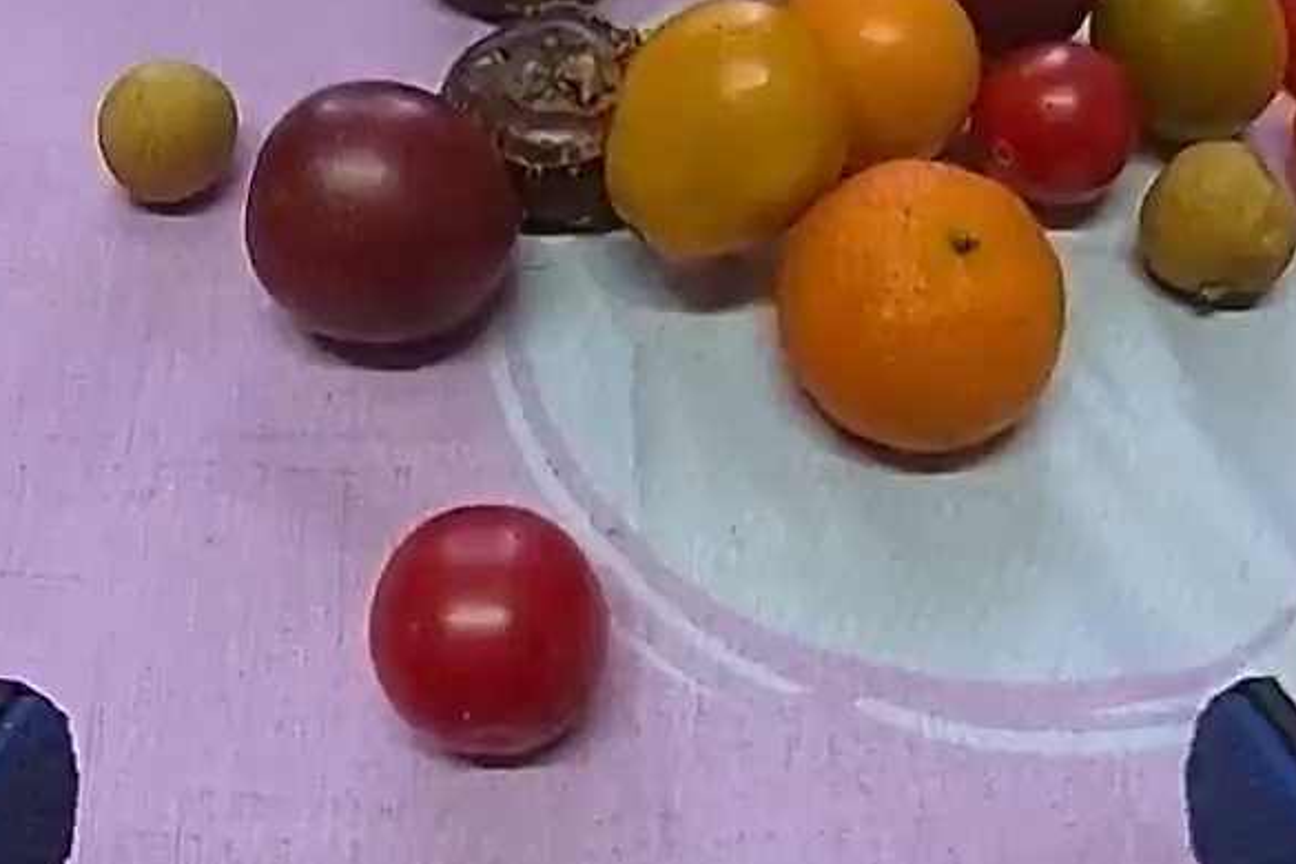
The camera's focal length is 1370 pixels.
### If the image were flipped horizontally, which would be further left, the small yellow fruit at (173, 125) or the small round red tomato at (492, 623)?
the small round red tomato

### If the small yellow fruit at (173, 125) tows the small round red tomato at (492, 623) behind it, which way is the pair heading in the image, right or left?
left

### Printing this photo line by line beginning at the top, would the small yellow fruit at (173, 125) start printing later than the small round red tomato at (492, 623)?
no

